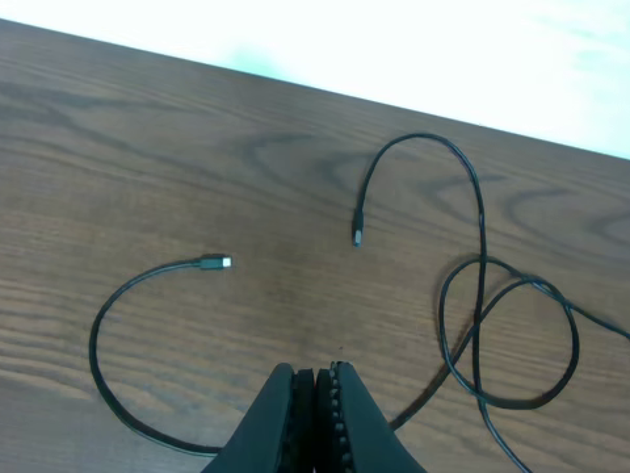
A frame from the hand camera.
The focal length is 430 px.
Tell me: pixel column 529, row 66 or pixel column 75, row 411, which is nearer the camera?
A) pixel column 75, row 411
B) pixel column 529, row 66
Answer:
A
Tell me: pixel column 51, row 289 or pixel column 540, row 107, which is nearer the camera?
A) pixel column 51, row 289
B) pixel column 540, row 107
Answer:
A
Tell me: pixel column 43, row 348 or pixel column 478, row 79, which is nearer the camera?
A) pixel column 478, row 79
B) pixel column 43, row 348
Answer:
B
